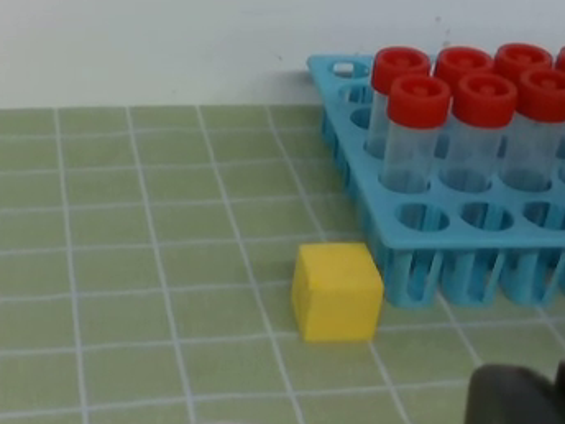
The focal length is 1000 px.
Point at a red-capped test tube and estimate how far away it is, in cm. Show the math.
Position in the image: (418, 99)
Edges: (398, 191), (424, 74)
Size in pixels = sqrt((424 - 398)**2 + (191 - 74)**2) = 120 px
True size ~ 6.2 cm
Distance = focal length * true size / size in pixels = 1000 * 6.2 / 120 = 51.7 cm
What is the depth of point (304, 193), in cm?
60.3
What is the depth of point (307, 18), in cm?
65.7
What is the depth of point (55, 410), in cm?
44.6
